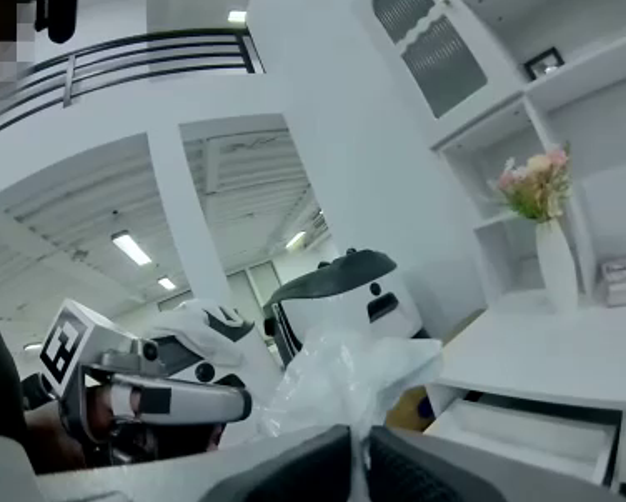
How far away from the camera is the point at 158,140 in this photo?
1641mm

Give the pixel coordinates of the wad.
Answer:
(338, 374)

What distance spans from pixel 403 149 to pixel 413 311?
77.0cm

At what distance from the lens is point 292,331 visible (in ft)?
3.44

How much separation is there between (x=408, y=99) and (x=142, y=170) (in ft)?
8.31

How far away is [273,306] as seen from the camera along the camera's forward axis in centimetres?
114.4

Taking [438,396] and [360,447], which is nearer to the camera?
[360,447]

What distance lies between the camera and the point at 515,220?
0.73m

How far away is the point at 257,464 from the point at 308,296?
91.1 cm

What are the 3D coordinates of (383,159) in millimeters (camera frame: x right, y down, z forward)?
(353, -488, 1276)

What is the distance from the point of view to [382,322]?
944mm

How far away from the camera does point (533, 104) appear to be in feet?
1.45

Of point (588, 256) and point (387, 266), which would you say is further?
point (387, 266)

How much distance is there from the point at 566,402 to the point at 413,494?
1.203ft

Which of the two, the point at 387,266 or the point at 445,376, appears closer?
the point at 445,376

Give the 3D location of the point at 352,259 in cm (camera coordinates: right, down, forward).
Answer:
(15.6, 3.1, 100.9)

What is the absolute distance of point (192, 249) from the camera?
1.56 meters

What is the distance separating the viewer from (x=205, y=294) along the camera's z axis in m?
1.51
